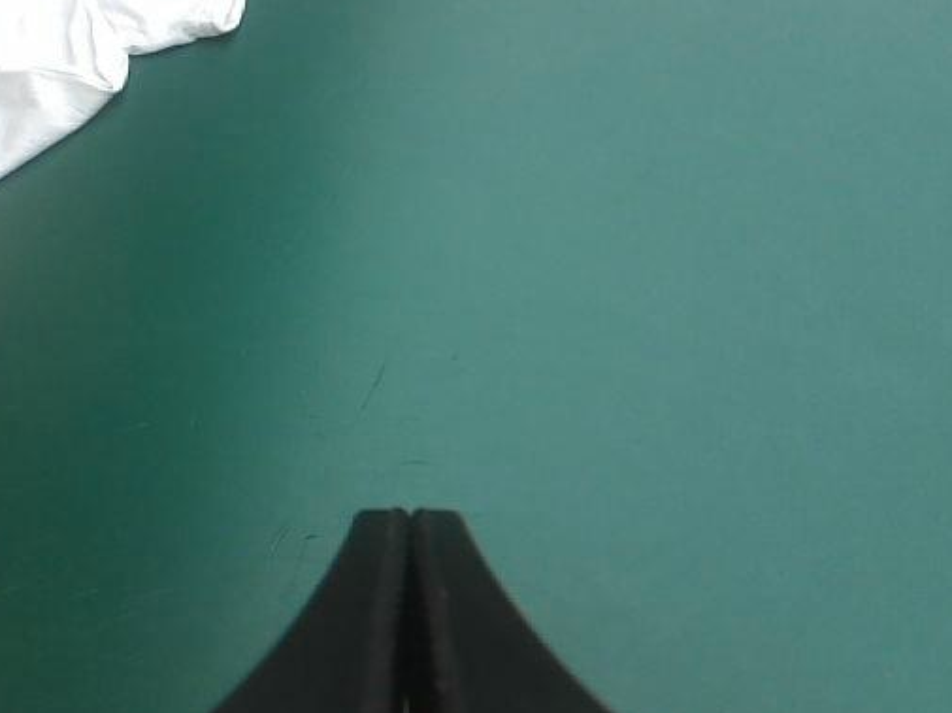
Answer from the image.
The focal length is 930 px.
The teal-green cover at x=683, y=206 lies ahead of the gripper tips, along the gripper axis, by 37.0 centimeters.
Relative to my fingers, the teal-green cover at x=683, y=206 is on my right.
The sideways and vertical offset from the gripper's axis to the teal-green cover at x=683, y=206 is 14.4 centimeters right and 3.7 centimeters down.
